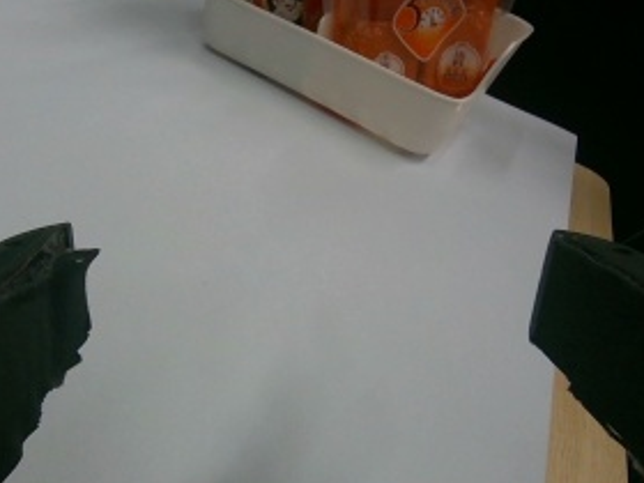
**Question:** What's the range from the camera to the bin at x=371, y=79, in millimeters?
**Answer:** It's 346 millimeters away.

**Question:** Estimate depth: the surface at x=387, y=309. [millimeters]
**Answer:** 245 millimeters or so.

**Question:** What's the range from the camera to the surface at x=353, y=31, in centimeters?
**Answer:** 35.7 centimeters.

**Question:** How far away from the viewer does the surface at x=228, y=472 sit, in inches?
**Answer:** Depth: 6.2 inches.

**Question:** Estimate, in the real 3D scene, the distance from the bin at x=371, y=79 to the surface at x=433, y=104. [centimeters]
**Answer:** Just about 4.5 centimeters.

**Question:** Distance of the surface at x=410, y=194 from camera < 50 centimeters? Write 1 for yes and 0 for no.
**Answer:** 1

